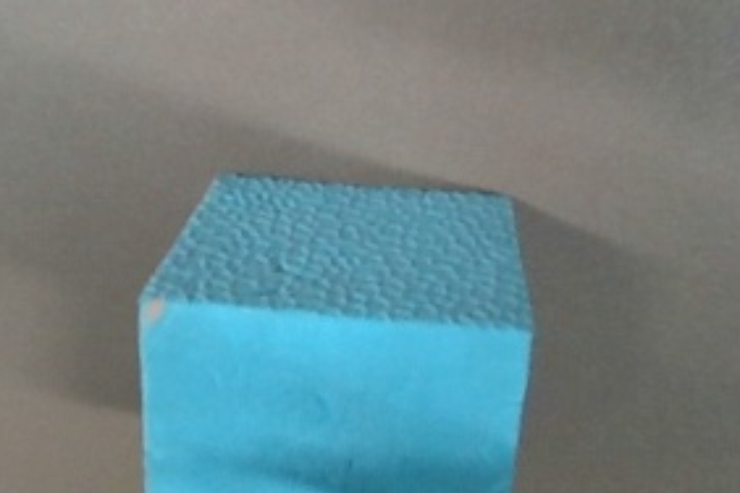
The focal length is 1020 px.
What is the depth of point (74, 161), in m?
0.209
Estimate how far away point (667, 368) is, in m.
0.213
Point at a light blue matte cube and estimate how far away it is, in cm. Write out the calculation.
Location: (337, 329)
Endpoints: (144, 386), (519, 431)
Size in the image = sqrt((519 - 144)**2 + (431 - 386)**2) = 378 px
Actual size ~ 5.8 cm
Distance from the camera = focal length * actual size / size in the image = 1020 * 5.8 / 378 = 15.7 cm
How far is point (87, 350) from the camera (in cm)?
22.3
